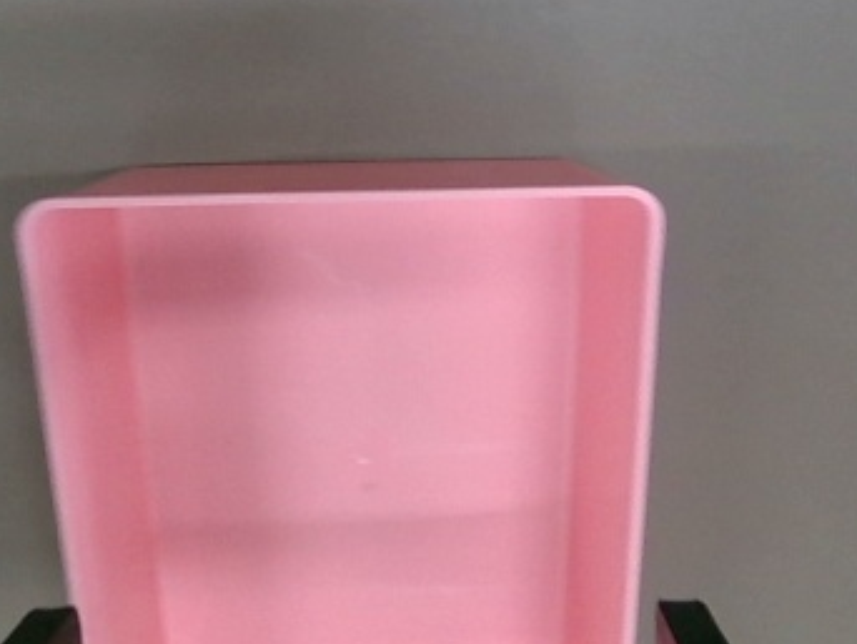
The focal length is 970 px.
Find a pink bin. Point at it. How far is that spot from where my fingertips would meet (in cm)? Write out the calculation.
Where the fingertips would meet: at (370, 620), depth ≈ 16.4 cm
Pink bin: at (347, 389), depth ≈ 49.1 cm
Forward = object depth − fingertip depth = 49.1 − 16.4 = 32.7 cm
Right of the fingertips ≈ -3.3 cm
Down from the fingertips ≈ 0.2 cm
Total distance = √(forward² + right² + down²) = √(32.7² + (-3.3)² + 0.2²) = 32.9 cm
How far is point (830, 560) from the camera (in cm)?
54.1
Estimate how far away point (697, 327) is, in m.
0.493
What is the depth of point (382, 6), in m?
0.437
